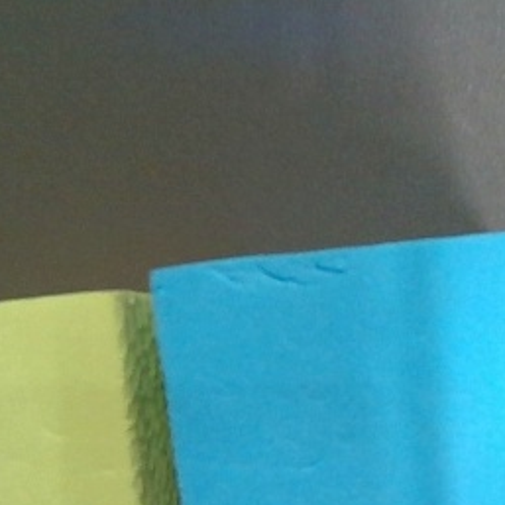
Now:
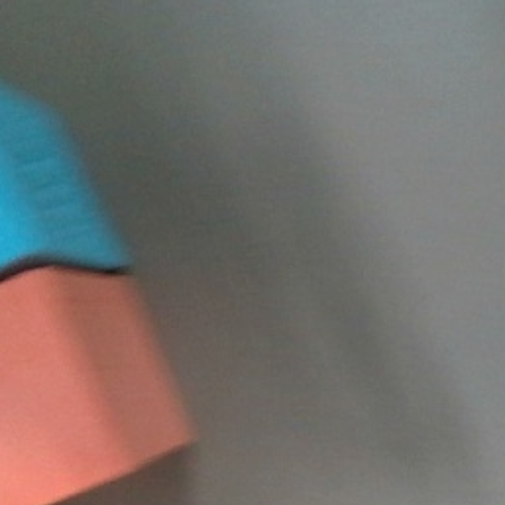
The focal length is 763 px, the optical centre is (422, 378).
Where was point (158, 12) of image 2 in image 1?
out of view
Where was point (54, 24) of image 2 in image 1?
out of view
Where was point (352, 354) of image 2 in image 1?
out of view
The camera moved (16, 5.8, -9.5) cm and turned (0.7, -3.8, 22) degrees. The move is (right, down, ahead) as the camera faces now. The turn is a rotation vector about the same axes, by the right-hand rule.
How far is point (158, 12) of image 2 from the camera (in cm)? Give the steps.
Match in image 1: out of view, so can't triangulate
Estimated depth ≈ 26.5 cm
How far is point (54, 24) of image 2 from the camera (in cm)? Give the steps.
Match in image 1: out of view, so can't triangulate
Estimated depth ≈ 26.6 cm
